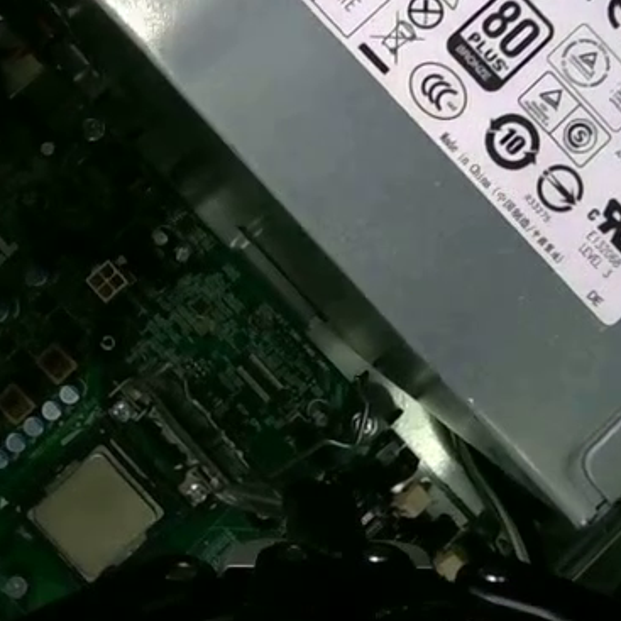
**For moving the chip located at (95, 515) to the grey metal power supply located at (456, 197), state the direction in the image: up or down.
a. up
b. down**
a.

**With the grey metal power supply as the reference, is the chip to its left or right in the image?
a. left
b. right**
a.

**From what you can see, is the chip too wide to fit between fingers opened to 6 centimeters?
a. Yes
b. No**
b.

**The chip stays put; to reach it, must the grey metal power supply move farther from the camera or closer to it?
a. farther
b. closer**
a.

